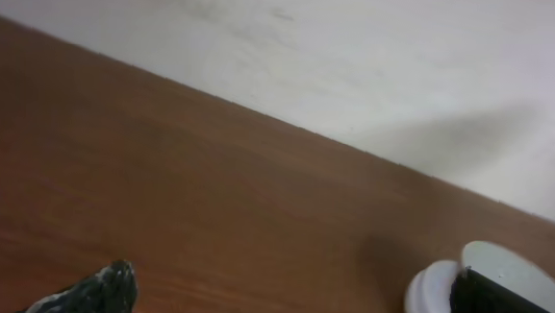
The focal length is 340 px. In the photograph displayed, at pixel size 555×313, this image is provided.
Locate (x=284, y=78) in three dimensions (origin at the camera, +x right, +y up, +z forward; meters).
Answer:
(0.014, 0.136, 0.601)

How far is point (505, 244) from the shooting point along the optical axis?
0.52 metres

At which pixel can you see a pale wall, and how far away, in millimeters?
(382, 50), 560 millimeters

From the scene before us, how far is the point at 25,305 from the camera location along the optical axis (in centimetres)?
23.1

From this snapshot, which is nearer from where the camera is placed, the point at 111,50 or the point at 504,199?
the point at 111,50

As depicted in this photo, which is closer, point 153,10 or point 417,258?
point 417,258

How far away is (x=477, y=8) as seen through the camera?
51.5 centimetres

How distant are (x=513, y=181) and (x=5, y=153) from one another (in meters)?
0.80

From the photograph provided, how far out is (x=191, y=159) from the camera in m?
0.43

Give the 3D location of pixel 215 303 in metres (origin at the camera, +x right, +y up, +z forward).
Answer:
(-0.050, -0.119, 0.275)

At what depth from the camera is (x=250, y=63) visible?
0.59 metres

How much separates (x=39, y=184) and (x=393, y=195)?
1.501 feet

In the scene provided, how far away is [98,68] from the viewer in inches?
21.89

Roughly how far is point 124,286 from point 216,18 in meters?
0.55

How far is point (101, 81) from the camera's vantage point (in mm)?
520

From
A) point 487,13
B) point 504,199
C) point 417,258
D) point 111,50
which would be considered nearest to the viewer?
point 417,258

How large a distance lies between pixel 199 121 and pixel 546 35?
570 mm

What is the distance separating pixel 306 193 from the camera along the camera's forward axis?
45.4 cm
